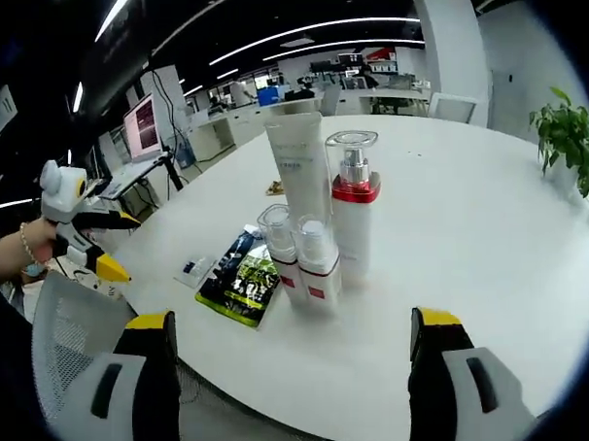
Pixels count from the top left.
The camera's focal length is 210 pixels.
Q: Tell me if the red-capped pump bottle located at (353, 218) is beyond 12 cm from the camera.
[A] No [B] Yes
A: B
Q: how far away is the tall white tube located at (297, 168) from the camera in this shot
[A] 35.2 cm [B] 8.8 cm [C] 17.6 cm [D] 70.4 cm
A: C
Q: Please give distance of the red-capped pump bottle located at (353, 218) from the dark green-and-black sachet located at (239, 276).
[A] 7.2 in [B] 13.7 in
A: A
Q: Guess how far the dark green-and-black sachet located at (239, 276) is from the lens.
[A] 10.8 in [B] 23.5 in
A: A
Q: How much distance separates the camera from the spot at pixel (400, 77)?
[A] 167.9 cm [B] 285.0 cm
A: B
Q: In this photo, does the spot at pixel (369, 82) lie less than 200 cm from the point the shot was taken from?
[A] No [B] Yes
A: A
